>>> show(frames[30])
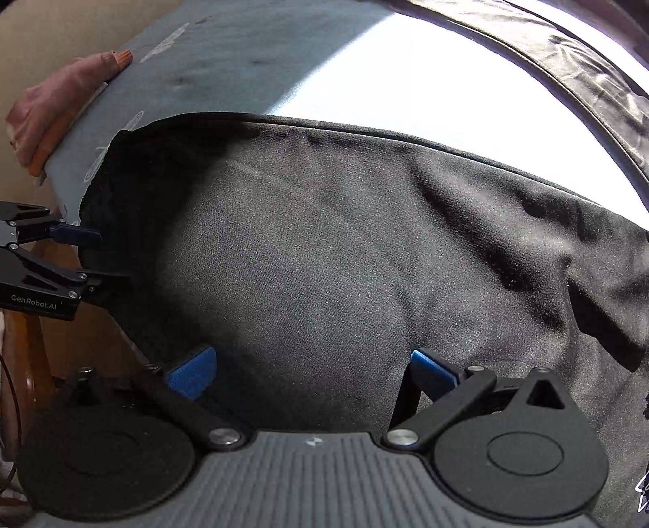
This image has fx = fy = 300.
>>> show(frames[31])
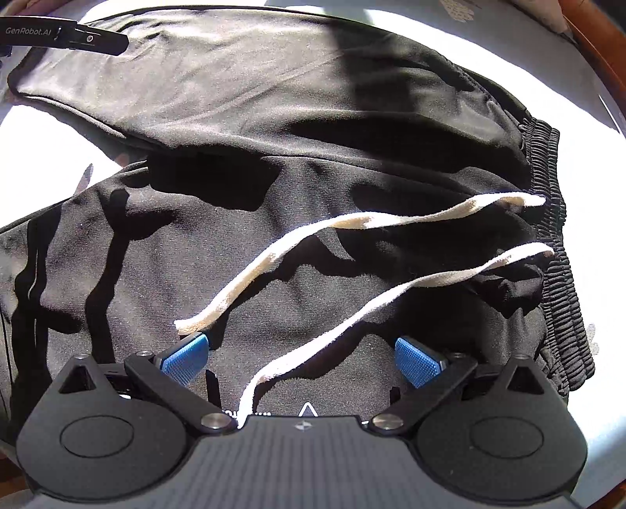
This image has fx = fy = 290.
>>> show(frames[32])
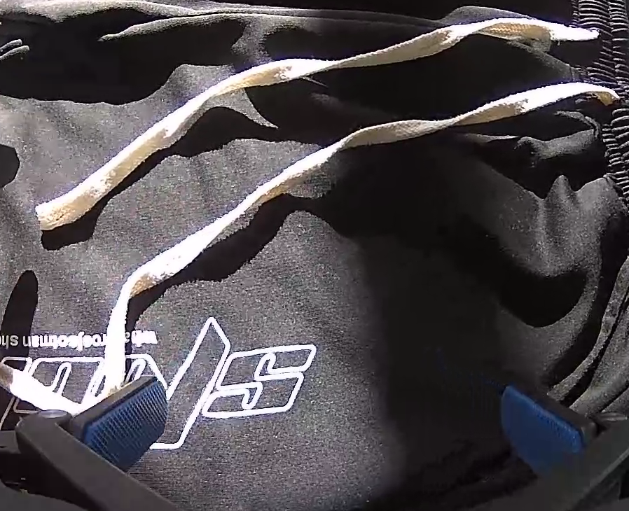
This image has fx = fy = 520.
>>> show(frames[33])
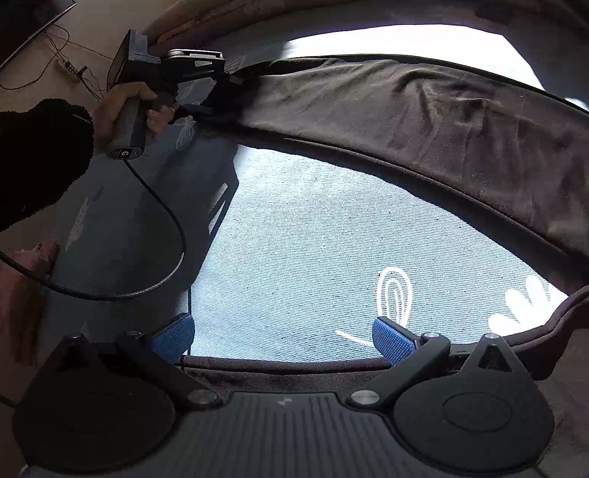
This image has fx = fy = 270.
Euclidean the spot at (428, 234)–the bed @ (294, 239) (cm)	12
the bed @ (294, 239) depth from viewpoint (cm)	25
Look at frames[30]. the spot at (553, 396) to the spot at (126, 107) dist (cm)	52
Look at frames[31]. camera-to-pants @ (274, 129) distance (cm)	20
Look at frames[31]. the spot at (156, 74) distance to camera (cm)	22
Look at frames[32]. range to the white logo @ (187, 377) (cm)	19
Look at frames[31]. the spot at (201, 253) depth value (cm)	18
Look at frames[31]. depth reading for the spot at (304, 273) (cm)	17
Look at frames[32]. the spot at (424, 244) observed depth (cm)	20
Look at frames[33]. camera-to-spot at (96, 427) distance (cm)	4
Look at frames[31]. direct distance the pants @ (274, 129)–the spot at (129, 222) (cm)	12
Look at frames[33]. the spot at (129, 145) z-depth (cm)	26
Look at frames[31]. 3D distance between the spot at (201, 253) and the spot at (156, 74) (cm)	21
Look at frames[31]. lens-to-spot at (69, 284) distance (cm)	17
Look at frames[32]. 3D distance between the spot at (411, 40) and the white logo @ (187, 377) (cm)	17
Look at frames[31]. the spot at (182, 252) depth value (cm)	18
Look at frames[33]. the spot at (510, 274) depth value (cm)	17
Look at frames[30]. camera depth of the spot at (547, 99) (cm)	18
